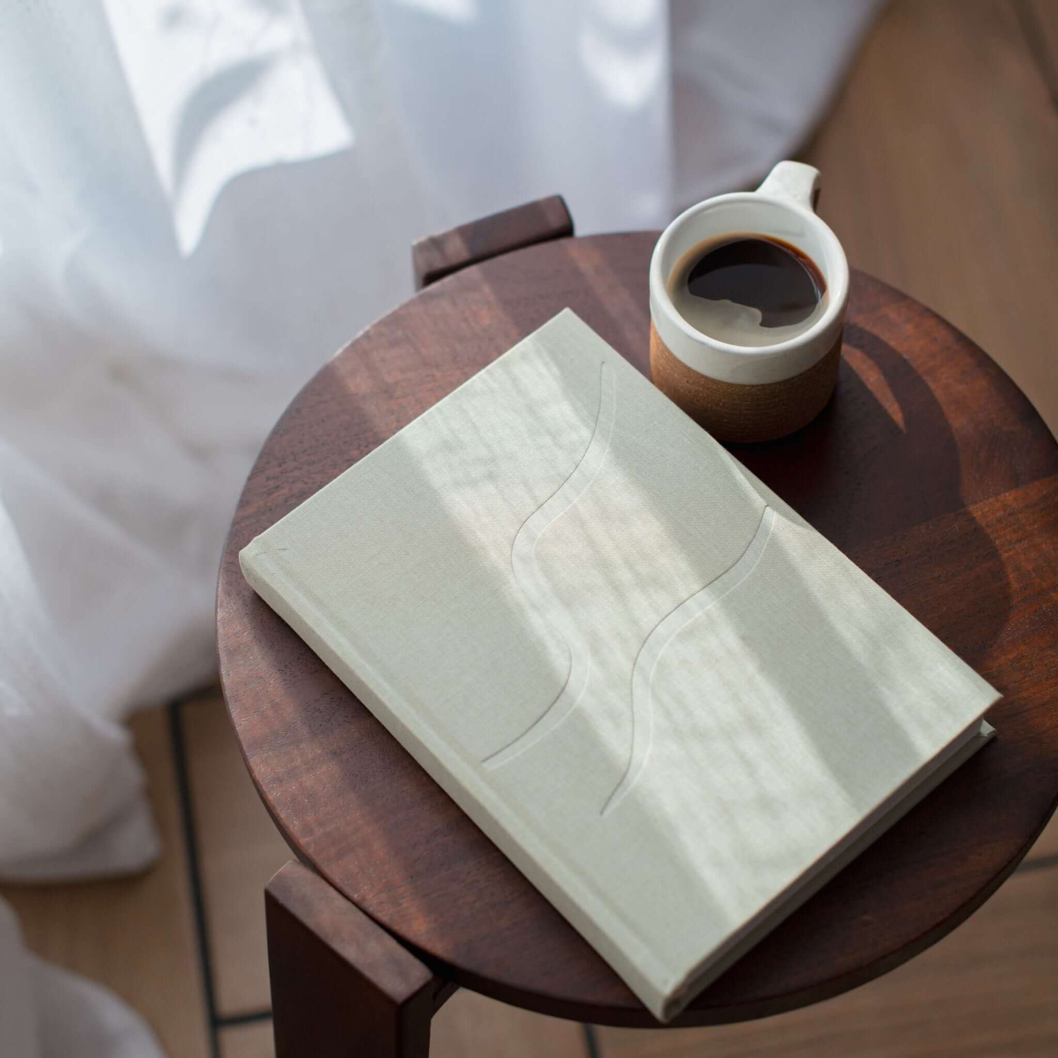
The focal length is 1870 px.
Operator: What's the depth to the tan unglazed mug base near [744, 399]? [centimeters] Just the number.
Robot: 74.6
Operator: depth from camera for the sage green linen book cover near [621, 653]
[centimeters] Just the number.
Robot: 70.1
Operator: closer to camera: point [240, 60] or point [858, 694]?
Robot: point [858, 694]
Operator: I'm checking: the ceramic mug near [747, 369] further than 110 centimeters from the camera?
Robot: no
